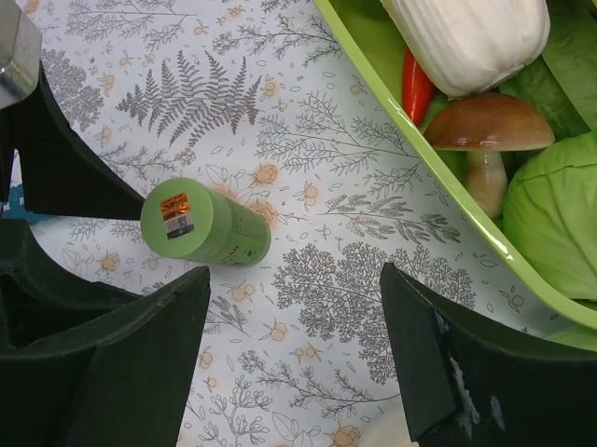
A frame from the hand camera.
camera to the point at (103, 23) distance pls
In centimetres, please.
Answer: Approximately 39.7cm
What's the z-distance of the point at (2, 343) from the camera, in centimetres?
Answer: Approximately 14.4cm
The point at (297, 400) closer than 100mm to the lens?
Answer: No
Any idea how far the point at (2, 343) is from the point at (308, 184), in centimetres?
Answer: Approximately 22.5cm
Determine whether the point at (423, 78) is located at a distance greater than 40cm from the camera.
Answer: No
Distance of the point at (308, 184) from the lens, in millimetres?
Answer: Approximately 311mm
